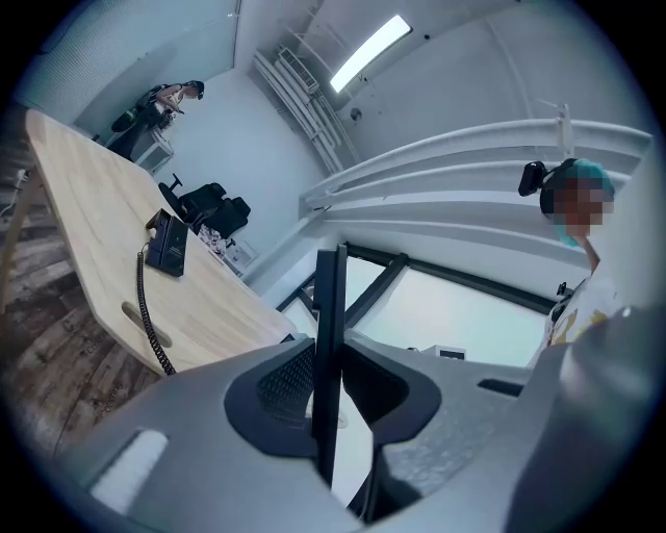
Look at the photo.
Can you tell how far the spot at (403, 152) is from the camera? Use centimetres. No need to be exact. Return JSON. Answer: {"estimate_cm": 85}
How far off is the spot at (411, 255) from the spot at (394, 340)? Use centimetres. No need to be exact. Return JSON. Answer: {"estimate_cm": 73}
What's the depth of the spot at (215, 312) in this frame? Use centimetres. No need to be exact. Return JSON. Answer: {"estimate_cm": 43}
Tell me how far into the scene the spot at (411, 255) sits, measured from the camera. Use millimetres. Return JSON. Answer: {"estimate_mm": 1291}
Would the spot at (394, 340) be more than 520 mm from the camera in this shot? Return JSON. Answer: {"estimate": true}
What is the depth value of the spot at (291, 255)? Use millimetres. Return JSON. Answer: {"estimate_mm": 2208}
